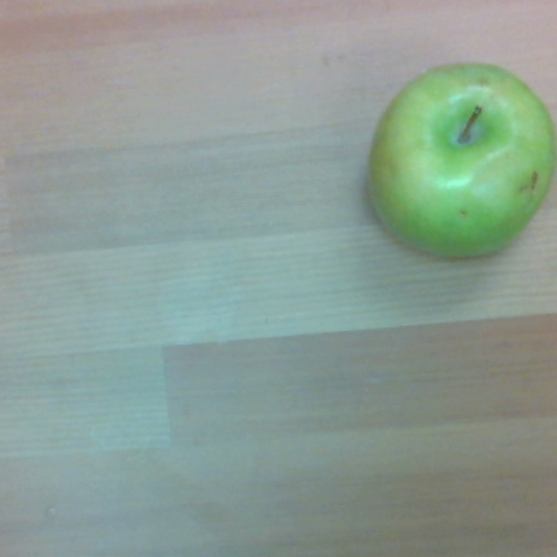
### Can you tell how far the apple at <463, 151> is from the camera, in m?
Roughly 0.384 m from the viewpoint.

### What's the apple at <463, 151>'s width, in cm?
My estimate is 6.7 cm.

